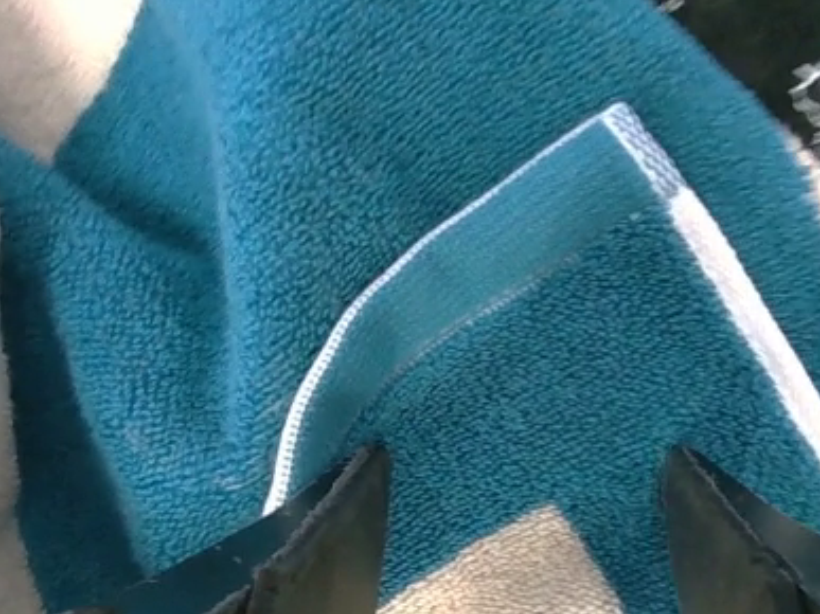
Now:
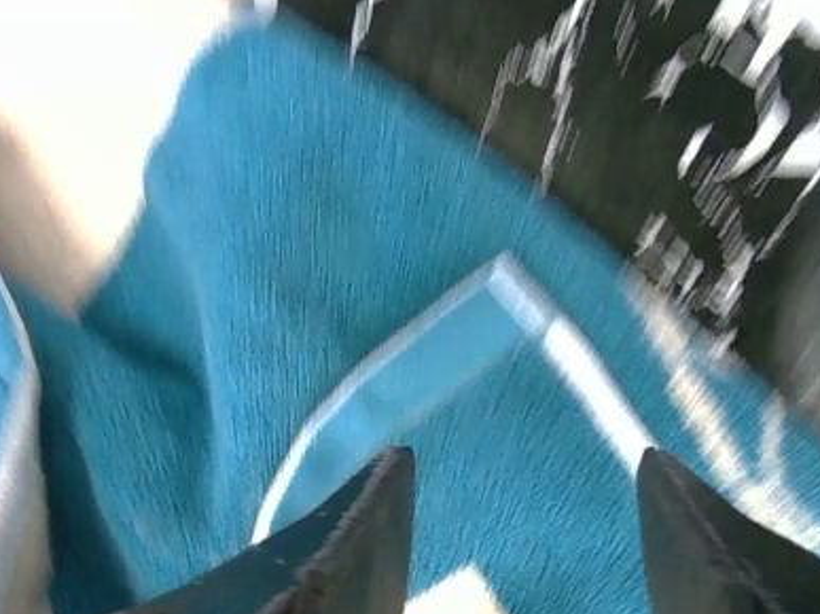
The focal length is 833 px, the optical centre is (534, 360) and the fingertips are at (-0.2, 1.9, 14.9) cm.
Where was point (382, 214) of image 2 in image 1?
[461, 26]
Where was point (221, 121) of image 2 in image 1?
out of view
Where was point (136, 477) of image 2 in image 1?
[128, 368]
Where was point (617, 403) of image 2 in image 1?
[754, 301]
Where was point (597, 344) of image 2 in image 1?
[733, 225]
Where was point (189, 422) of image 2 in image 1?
[197, 301]
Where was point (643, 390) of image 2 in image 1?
[795, 283]
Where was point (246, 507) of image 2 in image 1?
[271, 413]
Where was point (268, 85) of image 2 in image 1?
out of view
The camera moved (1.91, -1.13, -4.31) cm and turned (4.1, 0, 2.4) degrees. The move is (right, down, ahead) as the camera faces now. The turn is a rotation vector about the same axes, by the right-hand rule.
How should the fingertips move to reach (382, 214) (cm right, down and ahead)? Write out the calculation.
Same point in image 1: (461, 26)
Lens distortion: small
With the camera's turn undone = (461, 26) rotated by (-4.1, 0, -2.4) degrees = (451, 97)
Disparity in y = 97 − 214 = -117 px
Pixels from centre = 97 − 360 = -263 px
Depth = (focal length × move down − pixels from centre × move ahead) / disparity = (833 × (-1.13) − (-263) × (-4.31)) / (-117) = (-941.29 − 1133.53) / (-117) = -2074.82 / (-117) = 17.7 cm
Right of the camera = (x − centre x) × depth / focal length = (382 − 534) × 17.7 / 833 = -3.2 cm
Down from the camera = (y − centre y) × depth / focal length = (214 − 360) × 17.7 / 833 = -3.1 cm
From the fingertips = (right, down, depth) − fingertips = (-3.2, -3.1, 17.7) − (-0.2, 1.9, 14.9) = (-3.0, -5.0, 2.8) cm
If I closed now, would that point be between the fingertips? no
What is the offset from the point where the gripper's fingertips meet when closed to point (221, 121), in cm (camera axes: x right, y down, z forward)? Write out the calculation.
Same point in image 1: out of view, so can't triangulate
Depth by eye ≈ 17.4 cm
Right of the camera = (x − centre x) × depth / focal length = (221 − 534) × 17.4 / 833 = -6.5 cm
Down from the camera = (y − centre y) × depth / focal length = (121 − 360) × 17.4 / 833 = -5.0 cm
From the fingertips = (right, down, depth) − fingertips = (-6.5, -5.0, 17.4) − (-0.2, 1.9, 14.9) = (-6.3, -6.9, 2.5) cm
If I closed now, would that point be between the fingertips? no
